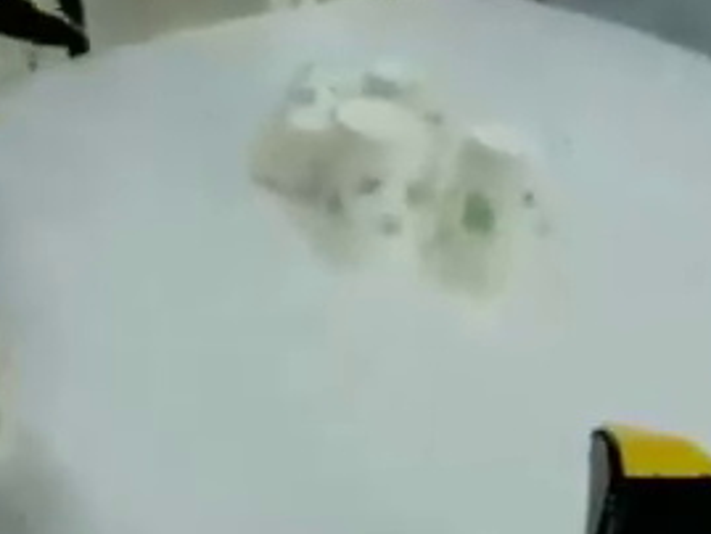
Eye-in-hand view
Please compute the straight-line distance between the spot at pixel (64, 437) and the spot at pixel (381, 210).
(A) 18.7 cm
(B) 12.1 cm
Answer: A
Please compute the straight-line distance between the spot at pixel (648, 426) and the spot at pixel (202, 14).
(A) 77.2 cm
(B) 232.7 cm
(C) 134.1 cm
(D) 403.8 cm
Answer: D
Please compute the straight-line distance between the spot at pixel (701, 421) and the spot at pixel (72, 154).
(A) 46.7 cm
(B) 25.1 cm
Answer: A
Where along the depth axis is the spot at pixel (381, 210), counting from the camera?
(A) 28.7 cm
(B) 47.5 cm
(C) 17.3 cm
Answer: A
quick check: the spot at pixel (701, 421) or the spot at pixel (202, 14) closer to cam?
(A) the spot at pixel (202, 14)
(B) the spot at pixel (701, 421)
Answer: B
what is distance of the spot at pixel (543, 152) to the camera
(A) 45.6 cm
(B) 69.4 cm
Answer: A
What's the camera's distance to the spot at pixel (64, 437)?
(A) 21.1 cm
(B) 2.2 cm
(C) 4.7 cm
(D) 9.9 cm
Answer: A
Where along the depth axis is the spot at pixel (72, 154), counting from the camera?
(A) 14.6 cm
(B) 40.3 cm
(C) 66.9 cm
(D) 24.3 cm
Answer: B
